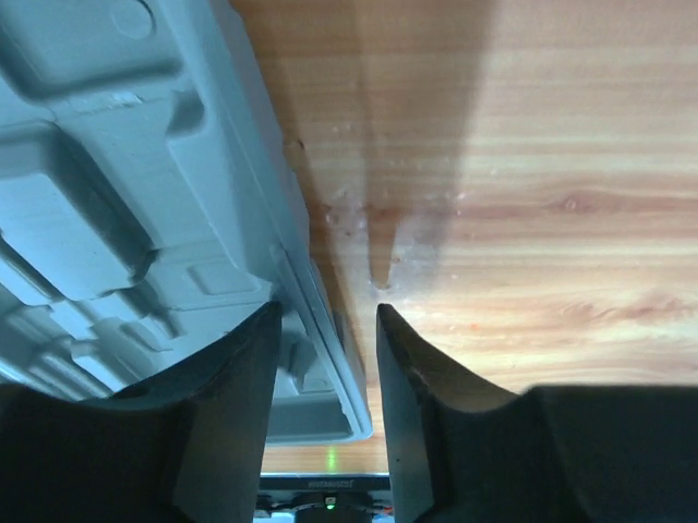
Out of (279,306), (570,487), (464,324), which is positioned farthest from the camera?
(464,324)

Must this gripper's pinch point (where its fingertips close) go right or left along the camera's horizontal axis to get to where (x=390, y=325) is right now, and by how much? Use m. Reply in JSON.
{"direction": "right", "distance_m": 0.020}

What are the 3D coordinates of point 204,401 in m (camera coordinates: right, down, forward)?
(-0.026, 0.026, 0.076)

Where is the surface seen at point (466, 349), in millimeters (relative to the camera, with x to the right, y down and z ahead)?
(52, 39, 183)

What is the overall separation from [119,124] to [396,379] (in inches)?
3.47

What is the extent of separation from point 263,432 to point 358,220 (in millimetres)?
73

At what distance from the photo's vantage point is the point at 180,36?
0.067m

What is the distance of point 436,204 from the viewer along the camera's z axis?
0.124 metres

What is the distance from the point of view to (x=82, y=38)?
0.081 meters

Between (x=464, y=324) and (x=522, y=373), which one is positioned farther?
(x=522, y=373)

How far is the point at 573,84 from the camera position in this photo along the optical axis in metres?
0.097

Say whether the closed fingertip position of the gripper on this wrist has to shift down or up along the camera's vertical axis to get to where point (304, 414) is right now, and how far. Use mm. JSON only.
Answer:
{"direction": "down", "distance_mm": 55}

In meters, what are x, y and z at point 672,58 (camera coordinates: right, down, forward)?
(0.072, -0.044, 0.092)

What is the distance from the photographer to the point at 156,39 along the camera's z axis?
81 mm

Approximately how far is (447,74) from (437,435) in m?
0.076

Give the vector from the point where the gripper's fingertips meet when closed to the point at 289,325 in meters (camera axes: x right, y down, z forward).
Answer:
(-0.014, 0.005, 0.007)

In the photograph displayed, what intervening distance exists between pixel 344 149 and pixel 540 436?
0.087m

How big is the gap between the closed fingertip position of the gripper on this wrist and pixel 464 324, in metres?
0.058

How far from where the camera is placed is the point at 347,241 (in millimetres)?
136

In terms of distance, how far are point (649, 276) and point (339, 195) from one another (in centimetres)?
11.2

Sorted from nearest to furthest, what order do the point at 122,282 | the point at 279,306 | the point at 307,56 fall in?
1. the point at 307,56
2. the point at 122,282
3. the point at 279,306

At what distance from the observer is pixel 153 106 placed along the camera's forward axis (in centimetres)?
8.9

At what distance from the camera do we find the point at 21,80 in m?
0.086

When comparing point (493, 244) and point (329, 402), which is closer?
point (493, 244)

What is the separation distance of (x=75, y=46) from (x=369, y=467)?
0.304 metres

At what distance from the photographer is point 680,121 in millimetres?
103

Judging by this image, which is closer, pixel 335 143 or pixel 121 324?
pixel 335 143
